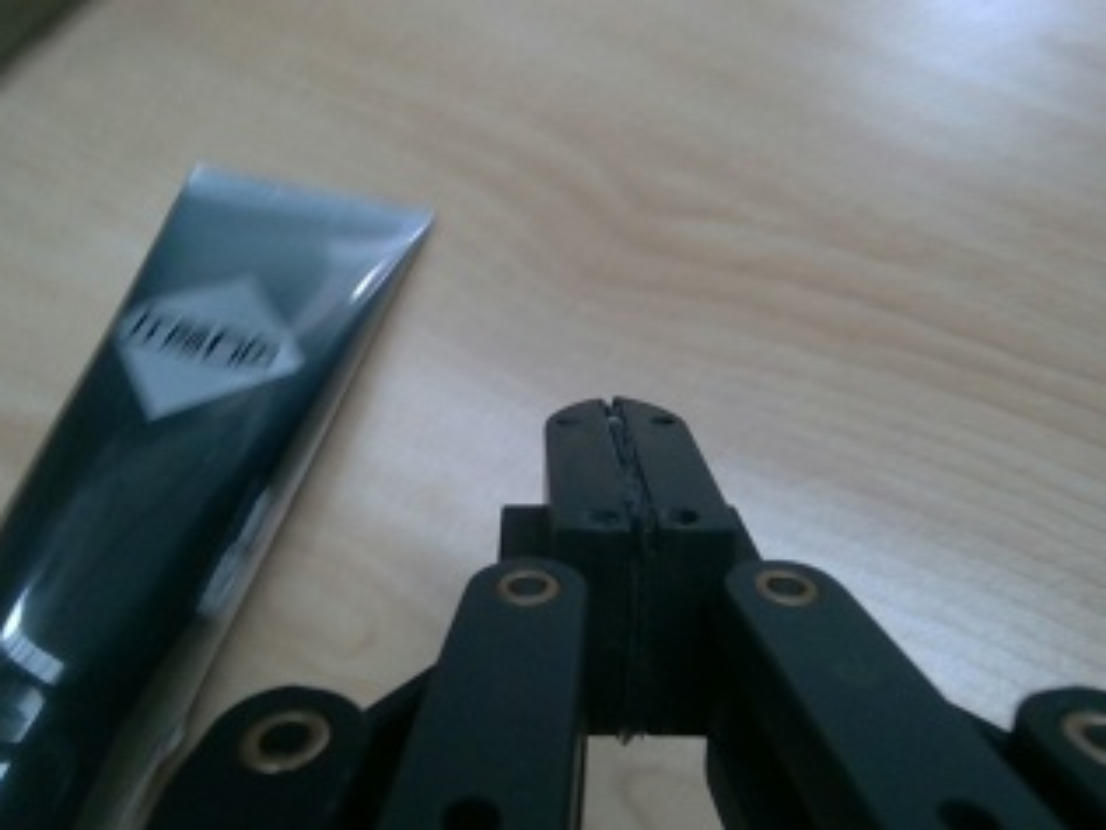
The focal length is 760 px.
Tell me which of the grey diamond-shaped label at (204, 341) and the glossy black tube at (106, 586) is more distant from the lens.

the grey diamond-shaped label

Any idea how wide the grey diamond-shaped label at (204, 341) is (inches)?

approx. 1.2 inches

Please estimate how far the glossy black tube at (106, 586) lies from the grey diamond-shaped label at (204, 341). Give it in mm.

approx. 51 millimeters

